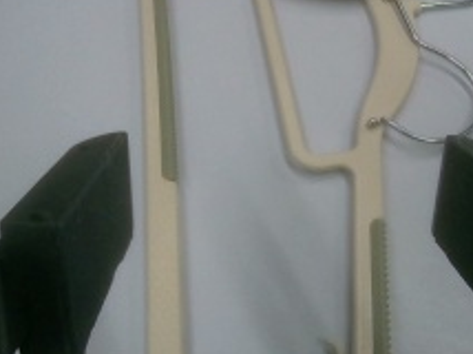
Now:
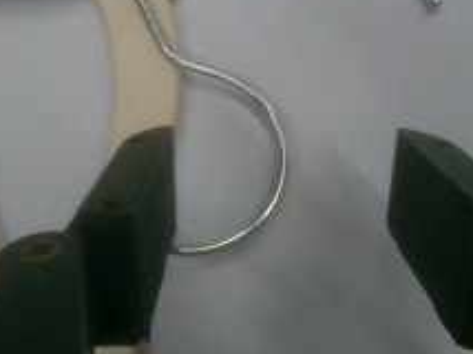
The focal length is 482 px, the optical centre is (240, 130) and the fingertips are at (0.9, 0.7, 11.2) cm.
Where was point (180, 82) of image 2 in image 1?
[418, 57]
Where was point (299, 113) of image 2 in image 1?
out of view
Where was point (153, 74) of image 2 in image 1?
[403, 48]
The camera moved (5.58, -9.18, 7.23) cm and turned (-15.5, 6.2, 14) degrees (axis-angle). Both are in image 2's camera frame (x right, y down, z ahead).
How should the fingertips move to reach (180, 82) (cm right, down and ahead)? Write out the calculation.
Same point in image 1: (418, 57)
Lens distortion: small
Without the rotation = (418, 57) rotated by (15.5, -6.2, -14) degrees = (334, -118)
Shift in y = -118 - 82 = -200 px
Pixels from centre = -118 - 130 = -248 px
Depth = (focal length × move down - pixels from centre × move ahead) / shift = (482 × (-9.18) - (-248) × 7.23) / (-200) = (-4424.76 - (-1793.04)) / (-200) = -2631.72 / (-200) = 13.2 cm
Right of the camera = (x - centre x) × depth / focal length = (180 - 240) × 13.2 / 482 = -1.6 cm
Down from the camera = (y - centre y) × depth / focal length = (82 - 130) × 13.2 / 482 = -1.3 cm
From the fingertips = (right, down, depth) - fingertips = (-1.6, -1.3, 13.2) - (0.9, 0.7, 11.2) = (-2.5, -2.0, 2.0) cm
Would the fingertips close on that exact spot? no
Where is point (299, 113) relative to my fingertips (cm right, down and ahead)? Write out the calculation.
Same point in image 1: out of view, so can't triangulate
Depth by eye ≈ 12.8 cm
Right of the camera = (x - centre x) × depth / focal length = (299 - 240) × 12.8 / 482 = 1.6 cm
Down from the camera = (y - centre y) × depth / focal length = (113 - 130) × 12.8 / 482 = -0.5 cm
From the fingertips = (right, down, depth) - fingertips = (1.6, -0.5, 12.8) - (0.9, 0.7, 11.2) = (0.7, -1.2, 1.6) cm
Would the fingertips close on that exact spot? no
